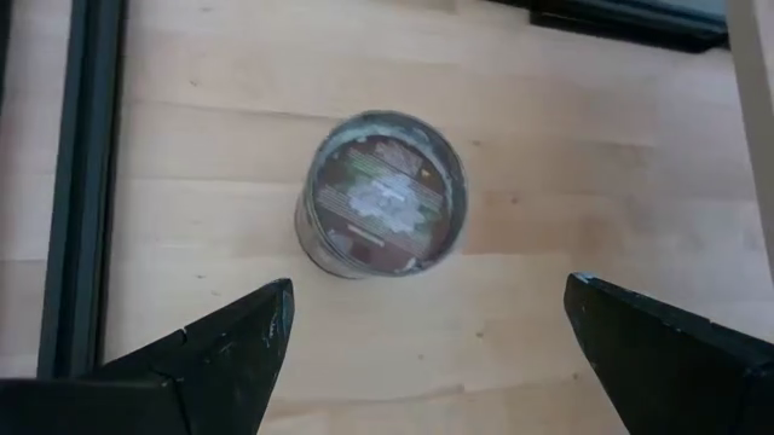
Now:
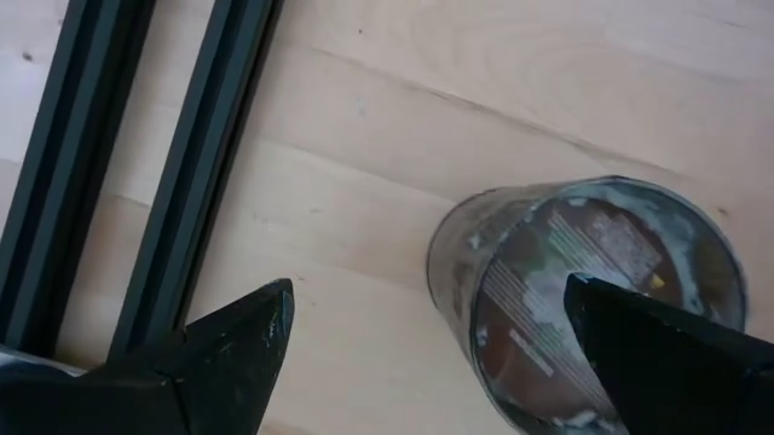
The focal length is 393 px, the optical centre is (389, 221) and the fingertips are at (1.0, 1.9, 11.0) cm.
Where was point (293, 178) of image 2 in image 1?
[171, 202]
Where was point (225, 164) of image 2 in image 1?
[108, 208]
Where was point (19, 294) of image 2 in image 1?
out of view
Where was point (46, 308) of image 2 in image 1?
out of view
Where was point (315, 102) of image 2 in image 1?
[171, 140]
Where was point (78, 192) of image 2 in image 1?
out of view
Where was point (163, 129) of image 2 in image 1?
[40, 194]
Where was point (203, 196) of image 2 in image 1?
[96, 236]
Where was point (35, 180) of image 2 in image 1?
out of view
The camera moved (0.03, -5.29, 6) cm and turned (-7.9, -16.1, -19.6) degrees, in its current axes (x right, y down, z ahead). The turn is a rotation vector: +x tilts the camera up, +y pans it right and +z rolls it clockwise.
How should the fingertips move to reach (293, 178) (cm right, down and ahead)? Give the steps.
Match in image 1: (171, 202)
Lens distortion: small
Corrected for the turn = (171, 202) rotated by (7.9, 16.1, 19.6) degrees = (319, 103)
Parallax in y = 103 - 178 = -75 px
Pixels from centre = 103 - 221 = -118 px
Depth = (focal length * move down - pixels from centre * move ahead) / parallax = (393 * (-5.29) - (-118) * 6) / (-75) = (-2078.97 - (-708)) / (-75) = -1370.97 / (-75) = 18.3 cm
Right of the camera = (x - centre x) * depth / focal length = (293 - 389) * 18.3 / 393 = -4.5 cm
Down from the camera = (y - centre y) * depth / focal length = (178 - 221) * 18.3 / 393 = -2.0 cm
Offset = (right, down, depth) - fingertips = (-4.5, -2.0, 18.3) - (1.0, 1.9, 11.0) = (-5.5, -3.9, 7.3) cm
Between the fingers? no
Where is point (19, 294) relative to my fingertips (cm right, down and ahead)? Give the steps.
Match in image 1: out of view, so can't triangulate
Depth ~ 16.3 cm
Right of the camera ~ -15.6 cm
Down from the camera ~ 3.1 cm
Offset = (right, down, depth) - fingertips = (-15.6, 3.1, 16.3) - (1.0, 1.9, 11.0) = (-16.6, 1.2, 5.3) cm
Between the fingers? no
